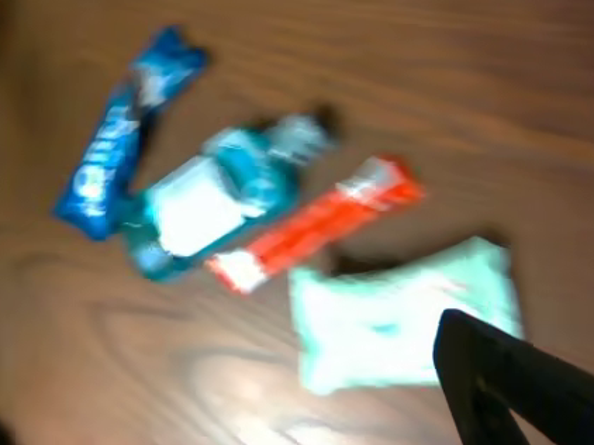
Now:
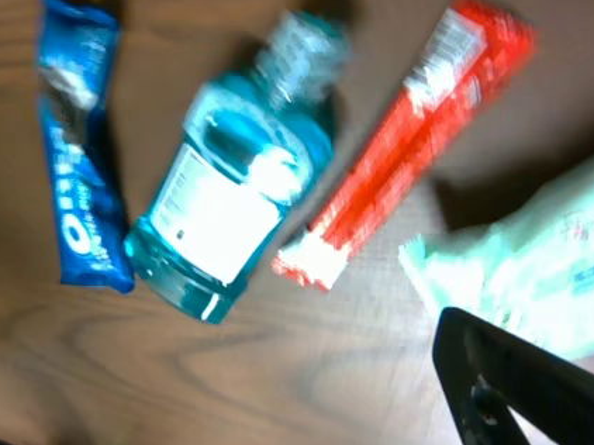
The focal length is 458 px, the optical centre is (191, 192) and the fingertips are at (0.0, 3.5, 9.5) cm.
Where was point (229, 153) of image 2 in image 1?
[227, 173]
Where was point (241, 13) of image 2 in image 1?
[271, 100]
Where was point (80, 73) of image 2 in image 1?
[159, 83]
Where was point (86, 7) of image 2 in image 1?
[187, 50]
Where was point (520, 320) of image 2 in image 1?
[340, 345]
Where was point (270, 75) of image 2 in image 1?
[272, 141]
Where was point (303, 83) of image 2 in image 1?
[289, 153]
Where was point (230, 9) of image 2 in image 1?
[266, 94]
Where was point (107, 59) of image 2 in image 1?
[181, 84]
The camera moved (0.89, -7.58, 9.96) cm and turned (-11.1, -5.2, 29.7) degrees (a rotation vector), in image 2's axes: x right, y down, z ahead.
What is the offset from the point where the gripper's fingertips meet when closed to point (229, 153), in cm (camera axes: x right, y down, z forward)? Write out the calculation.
Match in image 1: (227, 173)
Lens distortion: small
With the camera's turn undone = (227, 173) rotated by (11.1, 5.2, -29.7) degrees = (231, 59)
Parallax in y = 59 − 153 = -94 px
Pixels from centre = 59 − 192 = -133 px
Depth = (focal length × move down − pixels from centre × move ahead) ÷ parallax = (458 × (-7.58) − (-133) × 9.96) ÷ (-94) = (-3471.64 − (-1324.68)) ÷ (-94) = -2146.96 ÷ (-94) = 22.8 cm
Right of the camera = (x − centre x) × depth ÷ focal length = (229 − 191) × 22.8 ÷ 458 = 1.9 cm
Down from the camera = (y − centre y) × depth ÷ focal length = (153 − 192) × 22.8 ÷ 458 = -1.9 cm
Offset = (right, down, depth) − fingertips = (1.9, -1.9, 22.8) − (0.0, 3.5, 9.5) = (1.9, -5.4, 13.3) cm
Between the fingers? no
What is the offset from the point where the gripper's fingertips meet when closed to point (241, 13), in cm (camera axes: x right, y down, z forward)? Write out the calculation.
Match in image 1: (271, 100)
Lens distortion: small
With the camera's turn undone = (271, 100) rotated by (11.1, 5.2, -29.7) degrees = (235, -38)
Parallax in y = -38 − 13 = -51 px
Pixels from centre = -38 − 192 = -230 px
Depth = (focal length × move down − pixels from centre × move ahead) ÷ parallax = (458 × (-7.58) − (-230) × 9.96) ÷ (-51) = (-3471.64 − (-2290.8)) ÷ (-51) = -1180.84 ÷ (-51) = 23.2 cm
Right of the camera = (x − centre x) × depth ÷ focal length = (241 − 191) × 23.2 ÷ 458 = 2.5 cm
Down from the camera = (y − centre y) × depth ÷ focal length = (13 − 192) × 23.2 ÷ 458 = -9.1 cm
Offset = (right, down, depth) − fingertips = (2.5, -9.1, 23.2) − (0.0, 3.5, 9.5) = (2.5, -12.6, 13.7) cm
Between the fingers? no
